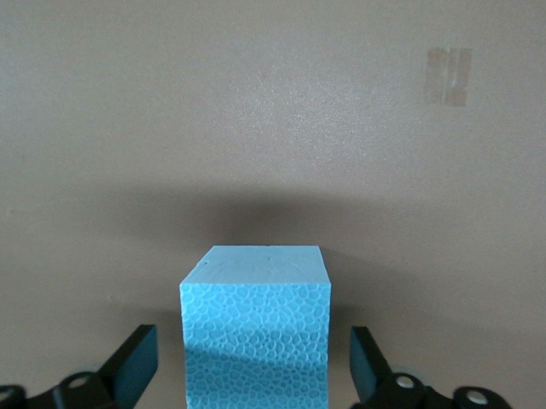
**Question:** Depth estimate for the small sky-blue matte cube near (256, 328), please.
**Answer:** Approximately 12.3 cm.

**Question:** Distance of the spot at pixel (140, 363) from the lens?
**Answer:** Around 13.2 cm.

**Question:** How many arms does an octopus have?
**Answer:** An octopus has eight arms.

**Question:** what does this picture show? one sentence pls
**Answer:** A textured light blue block between the two dark fingers of a gripper, against a plain greyish surface.

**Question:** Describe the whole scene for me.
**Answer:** A light blue block with a pebbled texture on its front sits between two dark gripper fingers at the bottom of the view. Behind it is a plain greyish-beige surface with soft shadows. There's a faint tan rectangular mark toward the upper right.

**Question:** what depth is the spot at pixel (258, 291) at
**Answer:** Somewhere near 12.1 cm.

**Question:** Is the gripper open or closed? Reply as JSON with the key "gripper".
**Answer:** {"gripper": "open"}

